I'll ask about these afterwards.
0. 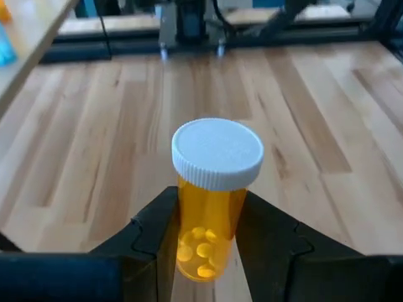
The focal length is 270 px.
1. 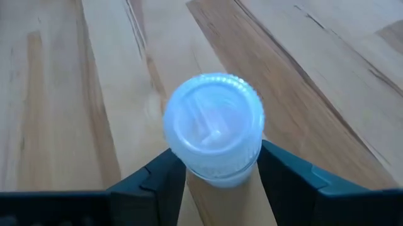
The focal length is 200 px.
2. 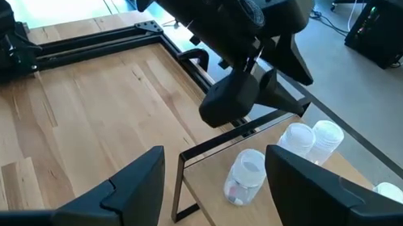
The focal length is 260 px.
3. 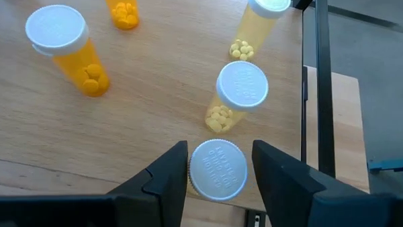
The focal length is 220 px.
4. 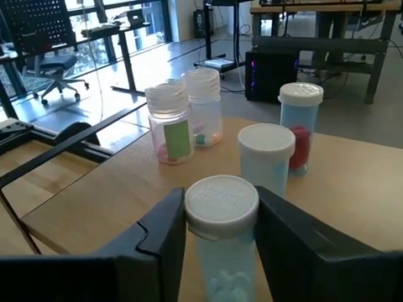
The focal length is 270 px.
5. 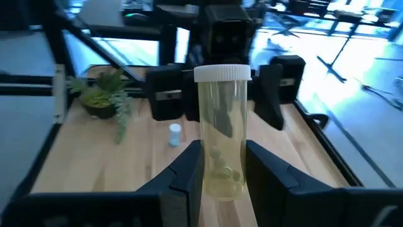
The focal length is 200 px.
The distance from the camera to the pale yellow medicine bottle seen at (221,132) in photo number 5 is 3.8 inches.
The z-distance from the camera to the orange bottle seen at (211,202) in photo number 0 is 3.2 inches.
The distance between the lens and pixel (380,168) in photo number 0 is 13.2 inches.
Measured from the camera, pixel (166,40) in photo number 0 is 20.0 inches away.
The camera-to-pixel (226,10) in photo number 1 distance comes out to 6.5 inches.
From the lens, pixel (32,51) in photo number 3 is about 6.5 inches away.
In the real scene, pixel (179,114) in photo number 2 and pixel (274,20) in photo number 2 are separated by 13.0 inches, point to point.
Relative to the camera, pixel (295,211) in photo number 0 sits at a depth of 11.6 inches.
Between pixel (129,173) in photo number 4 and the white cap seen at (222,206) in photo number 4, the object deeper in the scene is pixel (129,173) in photo number 4.
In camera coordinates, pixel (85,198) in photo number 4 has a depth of 7.6 inches.
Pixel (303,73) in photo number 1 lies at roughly 5.2 inches from the camera.
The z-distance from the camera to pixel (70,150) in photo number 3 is 5.7 inches.
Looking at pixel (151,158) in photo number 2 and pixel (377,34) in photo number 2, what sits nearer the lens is pixel (151,158) in photo number 2.
